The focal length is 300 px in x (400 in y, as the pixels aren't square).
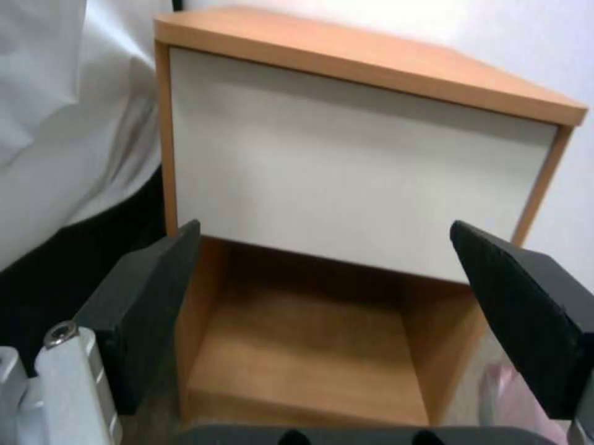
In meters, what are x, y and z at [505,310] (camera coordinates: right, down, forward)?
(0.066, 0.021, 0.095)

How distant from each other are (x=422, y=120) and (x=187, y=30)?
205mm

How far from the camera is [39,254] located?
251mm

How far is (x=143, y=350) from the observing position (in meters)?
0.08

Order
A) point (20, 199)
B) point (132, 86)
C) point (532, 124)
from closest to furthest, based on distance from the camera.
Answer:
point (20, 199)
point (532, 124)
point (132, 86)

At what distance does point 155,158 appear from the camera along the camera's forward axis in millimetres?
377

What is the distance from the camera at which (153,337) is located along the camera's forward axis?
88 millimetres

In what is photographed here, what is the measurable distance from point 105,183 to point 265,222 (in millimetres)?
167

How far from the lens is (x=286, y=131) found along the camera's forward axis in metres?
0.28

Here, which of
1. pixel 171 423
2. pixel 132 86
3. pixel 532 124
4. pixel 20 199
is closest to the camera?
pixel 20 199

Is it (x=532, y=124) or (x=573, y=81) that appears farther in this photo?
(x=573, y=81)

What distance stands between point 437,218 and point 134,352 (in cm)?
28.8

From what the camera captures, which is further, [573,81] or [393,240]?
[573,81]

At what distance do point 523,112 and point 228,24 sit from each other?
269 millimetres

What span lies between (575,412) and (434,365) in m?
0.44

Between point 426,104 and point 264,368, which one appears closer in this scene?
point 426,104

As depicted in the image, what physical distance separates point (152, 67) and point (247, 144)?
0.529 feet

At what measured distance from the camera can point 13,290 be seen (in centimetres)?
23.1

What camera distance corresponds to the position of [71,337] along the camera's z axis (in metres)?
0.07

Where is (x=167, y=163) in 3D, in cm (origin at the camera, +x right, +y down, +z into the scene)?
(-13.1, -4.5, 30.4)

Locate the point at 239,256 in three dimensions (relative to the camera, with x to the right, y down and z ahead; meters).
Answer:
(-0.130, 0.055, 0.677)

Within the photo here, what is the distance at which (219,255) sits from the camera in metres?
0.56

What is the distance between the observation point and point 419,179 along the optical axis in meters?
0.28
